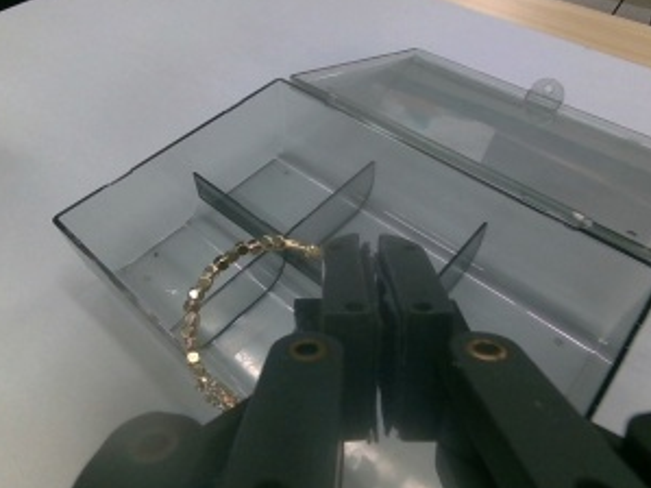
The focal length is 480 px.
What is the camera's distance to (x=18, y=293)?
0.21 metres

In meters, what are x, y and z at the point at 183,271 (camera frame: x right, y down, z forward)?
(-0.064, 0.012, 0.214)

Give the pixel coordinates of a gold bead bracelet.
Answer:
[194,295]

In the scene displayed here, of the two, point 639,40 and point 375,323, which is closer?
point 375,323

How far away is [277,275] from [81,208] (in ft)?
0.27

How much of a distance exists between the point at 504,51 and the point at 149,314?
286 millimetres

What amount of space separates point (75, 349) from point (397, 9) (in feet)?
1.03

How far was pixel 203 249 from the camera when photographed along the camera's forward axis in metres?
0.22

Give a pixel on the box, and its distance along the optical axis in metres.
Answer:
(118, 218), 0.200 metres

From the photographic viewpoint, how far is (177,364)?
0.19 m

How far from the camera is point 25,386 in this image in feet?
0.60

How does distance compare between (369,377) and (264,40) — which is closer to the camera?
(369,377)

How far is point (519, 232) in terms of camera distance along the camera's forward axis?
0.19m

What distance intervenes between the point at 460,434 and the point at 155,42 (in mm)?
354

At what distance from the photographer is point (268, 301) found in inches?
7.91

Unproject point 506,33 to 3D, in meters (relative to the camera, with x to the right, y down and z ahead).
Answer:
(0.127, -0.147, 0.330)

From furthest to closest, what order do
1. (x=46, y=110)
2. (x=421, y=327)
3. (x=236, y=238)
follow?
(x=46, y=110), (x=236, y=238), (x=421, y=327)

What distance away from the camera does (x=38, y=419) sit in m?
0.18

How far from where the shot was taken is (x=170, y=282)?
21.0 centimetres
